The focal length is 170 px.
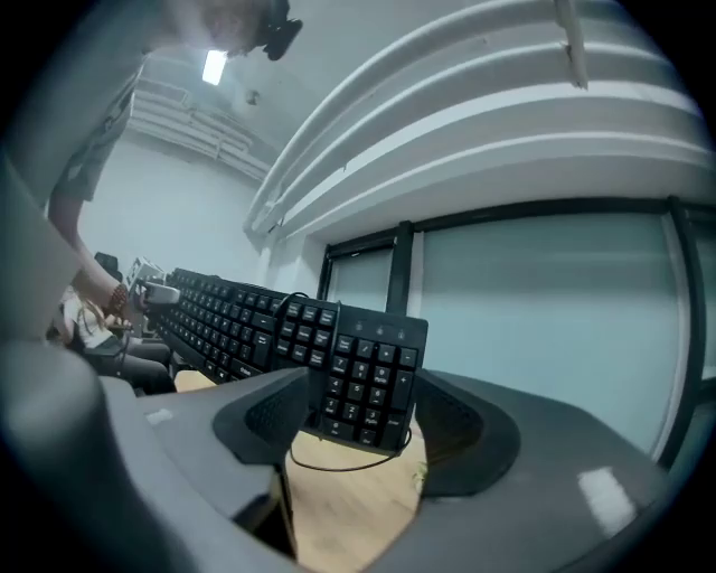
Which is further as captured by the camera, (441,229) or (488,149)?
(441,229)

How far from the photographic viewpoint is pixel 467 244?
2.759 ft

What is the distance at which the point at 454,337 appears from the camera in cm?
79.5

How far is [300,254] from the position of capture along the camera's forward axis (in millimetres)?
1539

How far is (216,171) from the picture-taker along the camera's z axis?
5.121 feet

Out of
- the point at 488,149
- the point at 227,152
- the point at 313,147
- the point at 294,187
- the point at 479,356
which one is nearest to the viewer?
the point at 488,149

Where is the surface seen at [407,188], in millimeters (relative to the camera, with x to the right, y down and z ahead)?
(254, -500, 782)

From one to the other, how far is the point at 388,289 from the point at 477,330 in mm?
555

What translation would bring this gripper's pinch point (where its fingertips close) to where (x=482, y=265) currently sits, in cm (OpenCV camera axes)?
(65.2, -15.6, 65.4)

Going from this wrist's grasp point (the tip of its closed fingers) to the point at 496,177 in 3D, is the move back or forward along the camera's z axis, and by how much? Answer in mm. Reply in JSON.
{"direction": "forward", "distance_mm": 416}

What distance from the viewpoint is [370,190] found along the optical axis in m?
1.030

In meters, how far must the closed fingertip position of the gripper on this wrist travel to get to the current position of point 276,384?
0.049

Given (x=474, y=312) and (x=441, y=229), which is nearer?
(x=474, y=312)

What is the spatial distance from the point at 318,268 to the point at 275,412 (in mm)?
1654

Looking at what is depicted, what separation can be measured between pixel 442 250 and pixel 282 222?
1.825m

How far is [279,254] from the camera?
2.025 meters

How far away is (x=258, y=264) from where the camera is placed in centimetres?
190.4

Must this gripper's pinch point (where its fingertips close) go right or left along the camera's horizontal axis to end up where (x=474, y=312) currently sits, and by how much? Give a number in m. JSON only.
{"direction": "right", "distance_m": 0.593}

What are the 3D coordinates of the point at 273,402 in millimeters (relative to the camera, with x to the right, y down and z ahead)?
(-37, 51, 61)

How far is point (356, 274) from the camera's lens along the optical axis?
1.433m

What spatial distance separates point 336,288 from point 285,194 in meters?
0.951

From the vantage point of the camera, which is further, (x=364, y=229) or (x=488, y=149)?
(x=364, y=229)

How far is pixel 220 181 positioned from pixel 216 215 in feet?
1.559

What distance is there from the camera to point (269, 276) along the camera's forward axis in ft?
6.355

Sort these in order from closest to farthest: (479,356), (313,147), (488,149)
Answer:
(488,149), (479,356), (313,147)

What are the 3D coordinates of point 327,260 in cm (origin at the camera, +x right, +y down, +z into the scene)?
(-31.4, -25.7, 167.8)

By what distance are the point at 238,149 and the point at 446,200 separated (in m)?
2.339
